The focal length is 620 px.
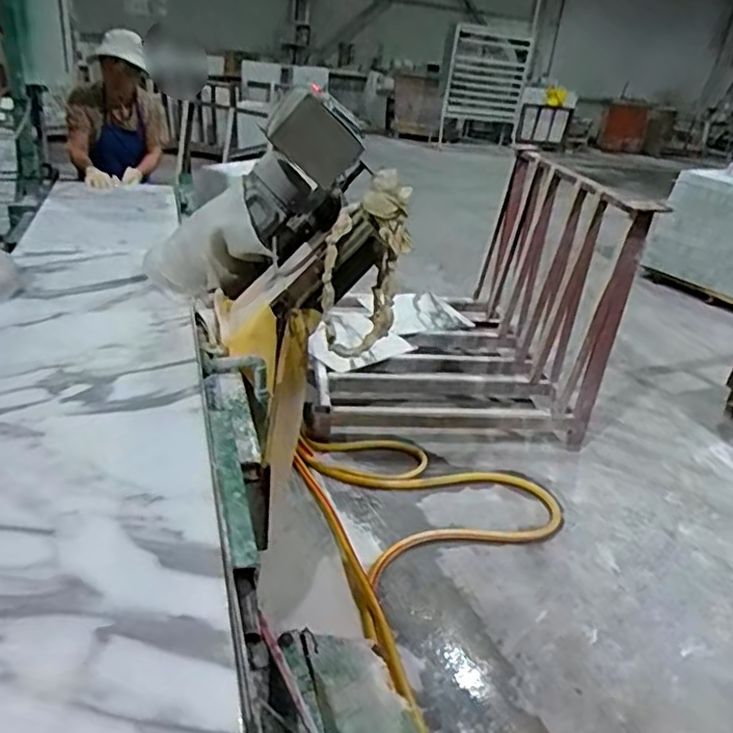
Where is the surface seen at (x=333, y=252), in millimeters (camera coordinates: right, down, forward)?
(-73, -254, 1384)

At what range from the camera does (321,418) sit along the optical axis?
223.1cm

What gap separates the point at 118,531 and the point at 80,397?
1.178ft

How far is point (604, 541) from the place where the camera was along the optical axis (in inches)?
78.97

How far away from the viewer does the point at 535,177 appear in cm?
276.7

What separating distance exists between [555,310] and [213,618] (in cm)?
208.6

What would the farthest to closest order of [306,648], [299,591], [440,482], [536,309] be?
[536,309], [440,482], [299,591], [306,648]

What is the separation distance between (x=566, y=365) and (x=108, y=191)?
1.903 metres

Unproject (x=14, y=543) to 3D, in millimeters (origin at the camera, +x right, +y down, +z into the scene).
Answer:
(-444, 223, 782)

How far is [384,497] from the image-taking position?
2.085 m

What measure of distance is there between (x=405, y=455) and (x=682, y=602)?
0.988 metres

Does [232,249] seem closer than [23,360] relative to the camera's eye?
No

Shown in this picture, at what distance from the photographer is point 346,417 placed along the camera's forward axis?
7.424 feet

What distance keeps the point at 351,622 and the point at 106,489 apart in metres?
0.948

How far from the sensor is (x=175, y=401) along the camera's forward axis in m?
1.108

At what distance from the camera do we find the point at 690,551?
6.647 ft

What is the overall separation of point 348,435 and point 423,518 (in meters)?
0.453

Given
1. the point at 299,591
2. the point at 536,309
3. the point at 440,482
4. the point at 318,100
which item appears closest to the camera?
the point at 318,100

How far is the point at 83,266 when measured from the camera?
166.3 centimetres

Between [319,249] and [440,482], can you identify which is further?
[440,482]

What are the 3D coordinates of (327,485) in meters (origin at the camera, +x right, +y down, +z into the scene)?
(-0.130, 0.397, 2.072)

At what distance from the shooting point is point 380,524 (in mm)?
1966

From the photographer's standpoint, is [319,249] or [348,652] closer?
[348,652]
